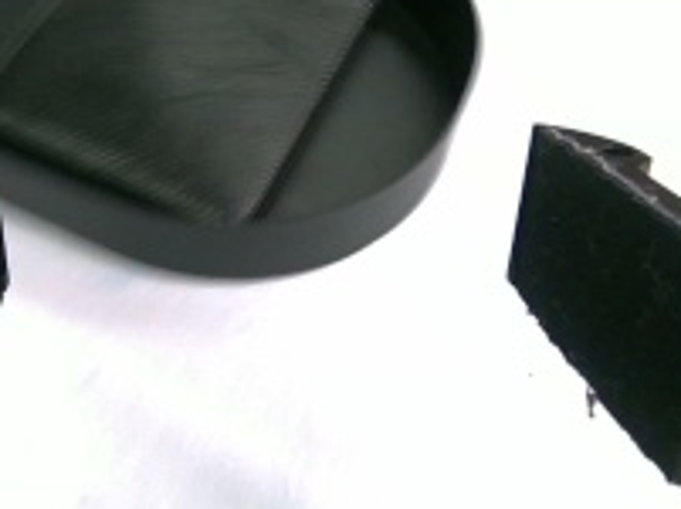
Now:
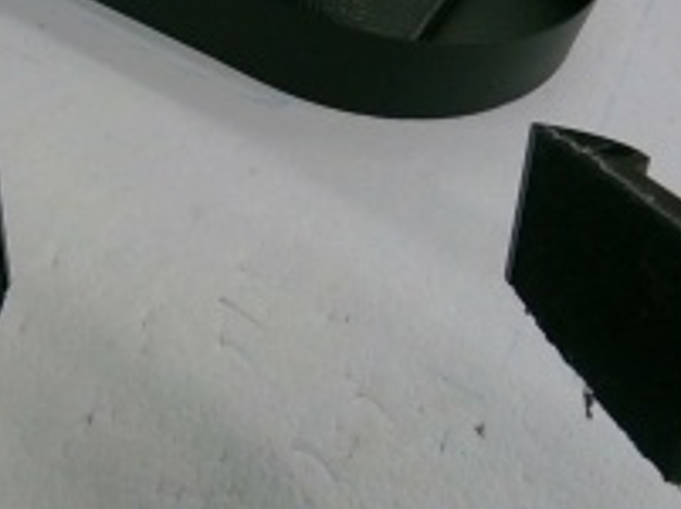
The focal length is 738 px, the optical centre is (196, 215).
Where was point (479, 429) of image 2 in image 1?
out of view
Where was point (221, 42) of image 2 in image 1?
[57, 213]
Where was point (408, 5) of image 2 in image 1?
[259, 137]
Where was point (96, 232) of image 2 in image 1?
out of view
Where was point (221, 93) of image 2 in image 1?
[62, 270]
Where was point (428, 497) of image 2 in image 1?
out of view
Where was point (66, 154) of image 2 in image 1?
out of view
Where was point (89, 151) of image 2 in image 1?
out of view
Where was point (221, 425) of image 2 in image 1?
out of view
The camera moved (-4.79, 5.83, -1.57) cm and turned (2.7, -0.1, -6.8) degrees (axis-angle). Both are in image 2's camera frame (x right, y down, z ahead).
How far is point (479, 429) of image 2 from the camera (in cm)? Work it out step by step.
Same point in image 1: out of view, so can't triangulate
Estimated depth: about 16.6 cm
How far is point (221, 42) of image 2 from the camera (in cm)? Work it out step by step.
Same point in image 1: (57, 213)
Lens distortion: small
Without the rotation = (57, 213) rotated by (-2.7, 0.1, 6.8) degrees = (57, 231)
Disparity in y = 231 - 42 = 189 px
Pixels from centre = 231 - 215 = 16 px
Depth = (focal length * move down - pixels from centre * move ahead) / disparity = (738 * 5.83 - 16 * (-1.57)) / 189 = (4302.54 - (-25.12)) / 189 = 4327.66 / 189 = 22.9 cm
